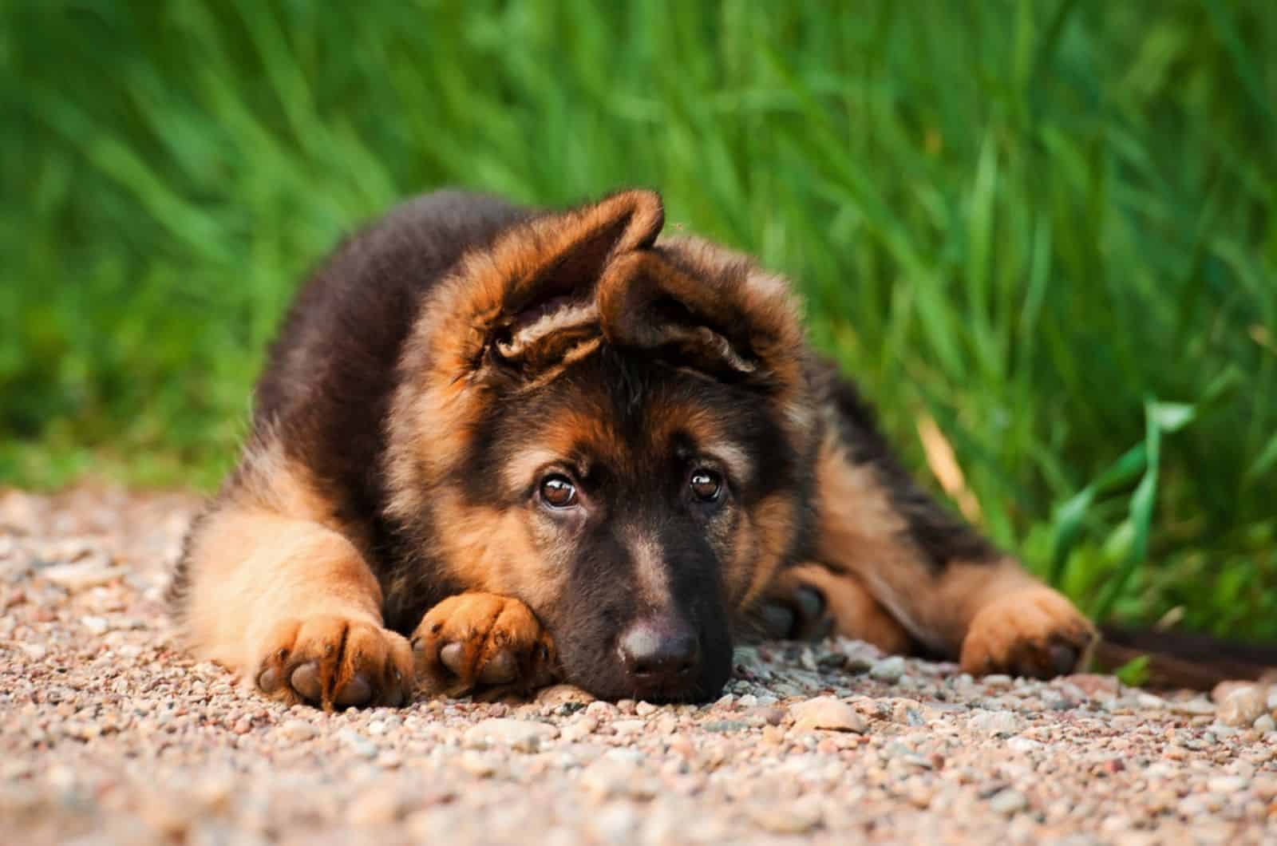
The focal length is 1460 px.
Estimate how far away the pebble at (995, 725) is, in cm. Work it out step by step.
Edges: (967, 724), (1023, 724)
Real span ≈ 12.5 cm
Apparent span = 1023 − 967 = 56 px
Depth = focal length × real span / apparent span = 1460 × 12.5 / 56 = 325.9 cm
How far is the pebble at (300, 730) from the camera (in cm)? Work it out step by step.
Edges: (277, 730), (319, 730)
Real span ≈ 8.2 cm
Apparent span = 319 − 277 = 42 px
Depth = focal length × real span / apparent span = 1460 × 8.2 / 42 = 285.0 cm
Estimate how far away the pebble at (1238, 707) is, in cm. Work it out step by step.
Edges: (1214, 708), (1271, 708)
Real span ≈ 14.8 cm
Apparent span = 1271 − 1214 = 57 px
Depth = focal length × real span / apparent span = 1460 × 14.8 / 57 = 379.1 cm
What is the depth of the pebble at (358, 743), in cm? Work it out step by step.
Edges: (337, 732), (377, 754)
Real span ≈ 8.6 cm
Apparent span = √((377 − 337)² + (754 − 732)²) = 46 px
Depth = focal length × real span / apparent span = 1460 × 8.6 / 46 = 273.0 cm
